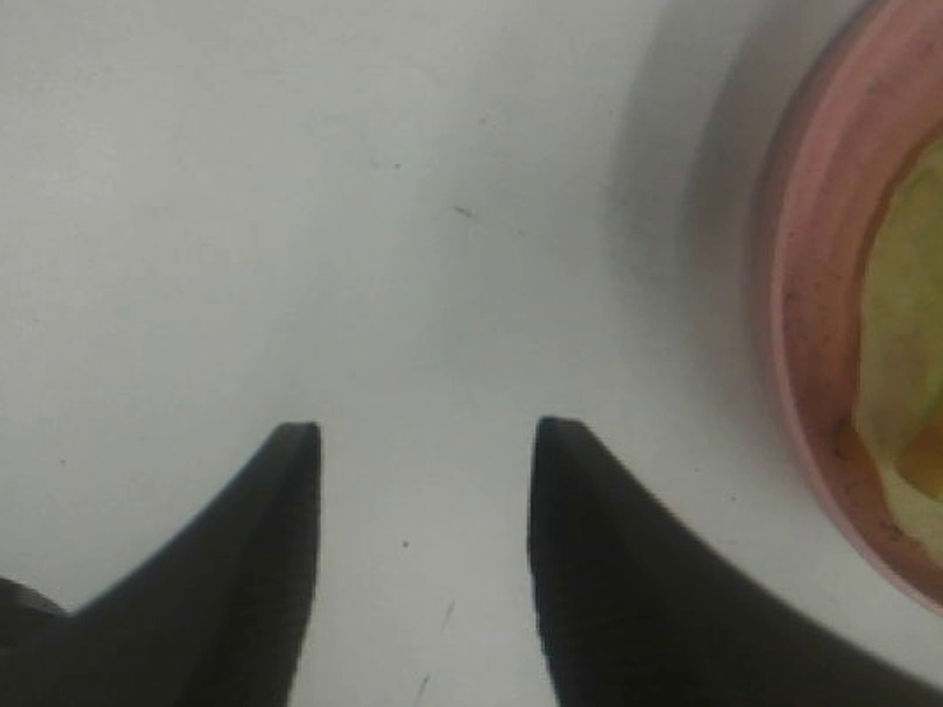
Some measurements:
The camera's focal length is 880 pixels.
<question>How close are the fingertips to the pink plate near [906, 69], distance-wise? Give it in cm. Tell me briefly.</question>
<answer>The distance from the fingertips to the pink plate near [906, 69] is 20.2 cm.</answer>
